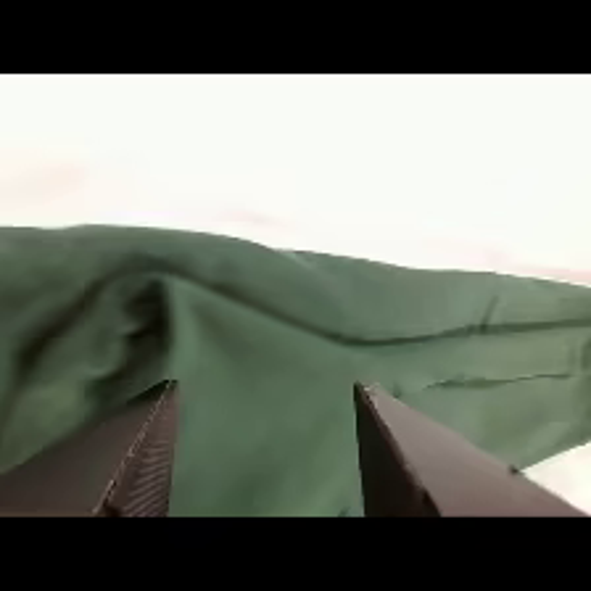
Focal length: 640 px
Query: please estimate depth for point (207,193)
Result: About 0.238 m
Query: What's the distance to point (77,209) from the camera position?
Result: About 0.201 m
Query: Point (436,101): how much farther than point (106,96)?
Result: About 0.125 m
Query: What is the distance between the camera and point (310,138)?
Result: About 0.268 m
Query: Can you estimate how far point (207,193) is from point (436,101)?
Result: About 0.150 m
Query: distance point (310,138) and point (106,96)
Result: About 0.097 m
Query: Depth check: which is nearer the camera, point (72,207) or point (407,251)?
Result: Point (72,207)
